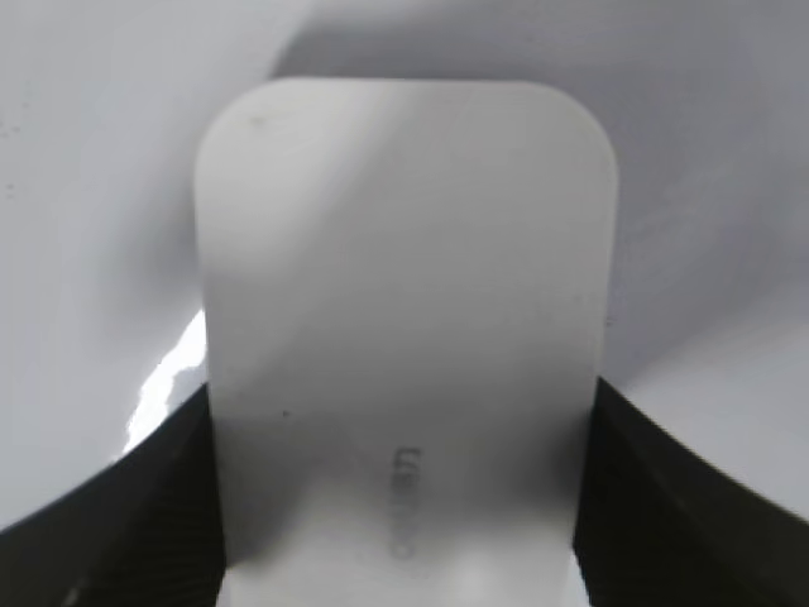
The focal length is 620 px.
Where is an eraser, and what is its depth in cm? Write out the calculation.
Position in the image: (405, 318)
Endpoints: (207, 342), (602, 342)
Apparent size = 602 - 207 = 395 px
Real size: about 6.4 cm
Depth = focal length * real size / apparent size = 620 * 6.4 / 395 = 10.0 cm
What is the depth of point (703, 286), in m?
0.137
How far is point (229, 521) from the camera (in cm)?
10.3
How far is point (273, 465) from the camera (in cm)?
10.5
